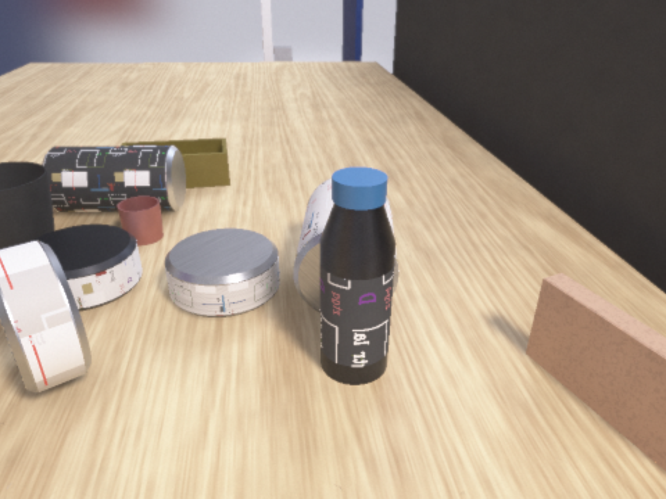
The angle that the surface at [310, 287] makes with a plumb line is 1°.
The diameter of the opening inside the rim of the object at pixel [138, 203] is 33 mm.
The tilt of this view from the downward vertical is 61°.
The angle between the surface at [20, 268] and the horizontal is 19°.
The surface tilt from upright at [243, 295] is 0°.
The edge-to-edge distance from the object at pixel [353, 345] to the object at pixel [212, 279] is 67 mm.
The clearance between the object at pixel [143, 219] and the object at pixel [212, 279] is 67 mm.
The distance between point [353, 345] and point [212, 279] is 118 mm.
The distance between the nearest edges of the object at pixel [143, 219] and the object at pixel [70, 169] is 16 mm.
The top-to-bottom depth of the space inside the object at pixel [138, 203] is 32 mm.
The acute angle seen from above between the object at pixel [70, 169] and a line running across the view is 2°.
